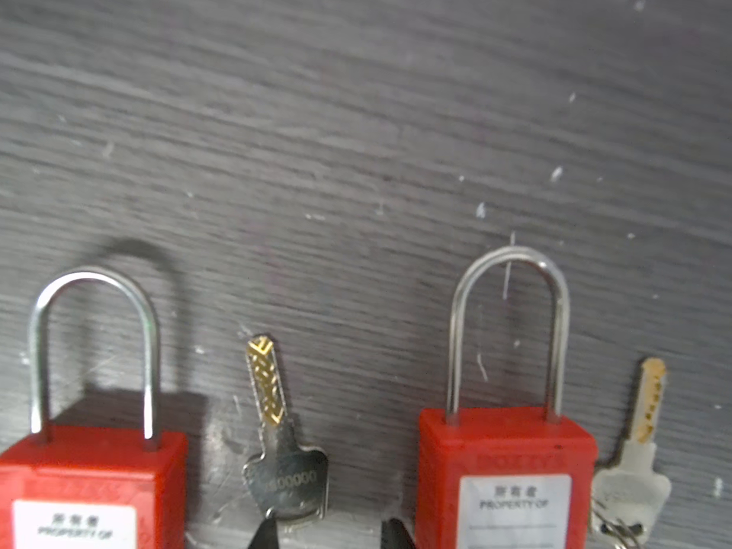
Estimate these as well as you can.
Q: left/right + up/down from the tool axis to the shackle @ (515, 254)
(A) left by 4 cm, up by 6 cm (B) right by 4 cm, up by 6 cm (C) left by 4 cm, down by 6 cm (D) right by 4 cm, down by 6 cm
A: (B) right by 4 cm, up by 6 cm
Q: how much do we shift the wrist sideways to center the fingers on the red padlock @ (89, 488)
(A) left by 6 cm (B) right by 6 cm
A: (A) left by 6 cm
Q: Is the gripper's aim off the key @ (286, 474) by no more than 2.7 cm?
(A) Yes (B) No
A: (A) Yes
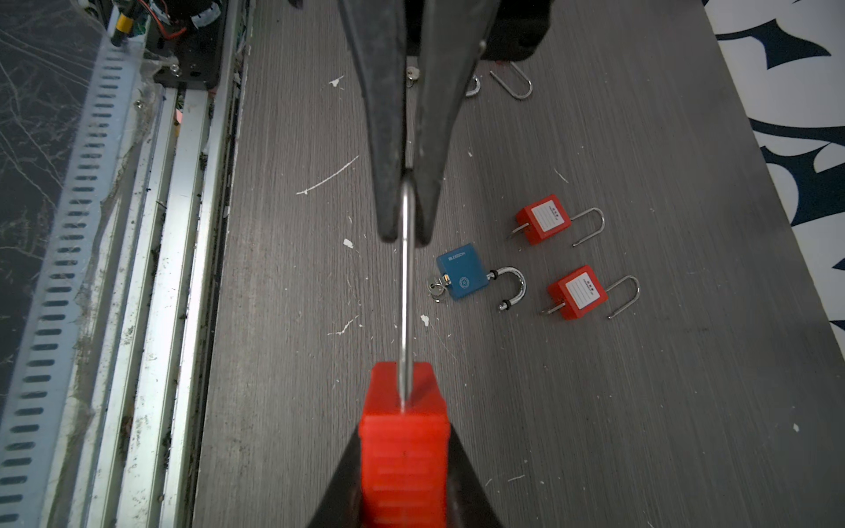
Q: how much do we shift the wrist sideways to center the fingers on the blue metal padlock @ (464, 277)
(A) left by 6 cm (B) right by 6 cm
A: (B) right by 6 cm
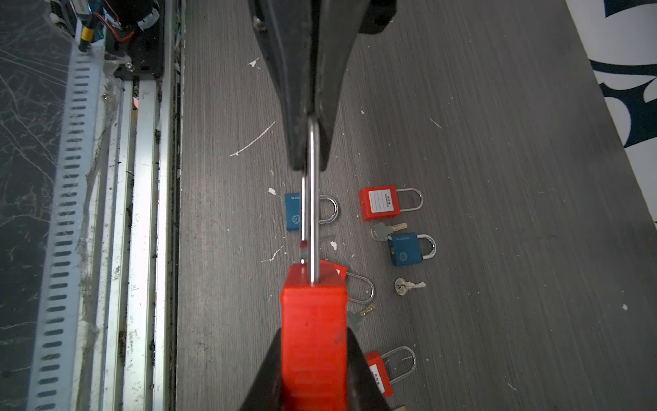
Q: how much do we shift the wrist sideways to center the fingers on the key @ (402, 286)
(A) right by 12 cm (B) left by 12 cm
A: (A) right by 12 cm
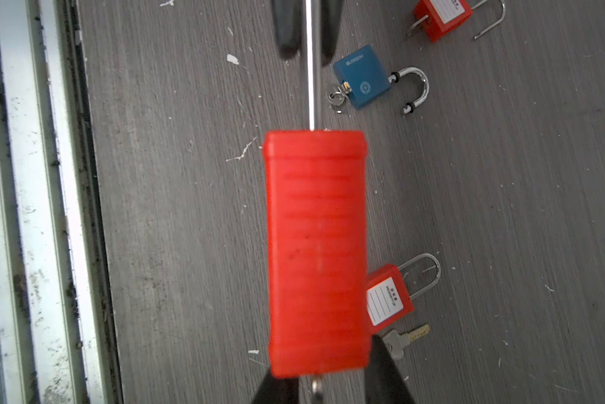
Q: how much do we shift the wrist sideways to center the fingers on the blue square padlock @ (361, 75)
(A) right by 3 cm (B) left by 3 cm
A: (A) right by 3 cm
